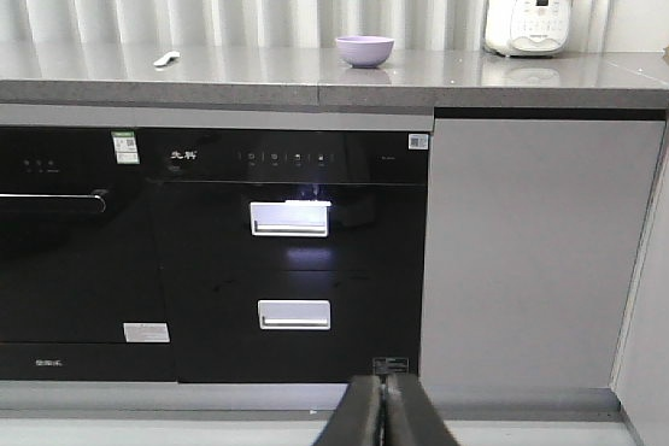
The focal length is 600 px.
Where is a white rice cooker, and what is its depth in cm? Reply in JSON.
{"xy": [523, 27], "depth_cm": 149.1}
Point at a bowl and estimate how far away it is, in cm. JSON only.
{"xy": [359, 51], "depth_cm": 130.4}
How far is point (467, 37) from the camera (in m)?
1.741
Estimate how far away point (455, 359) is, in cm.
144.1
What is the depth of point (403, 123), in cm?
118.4
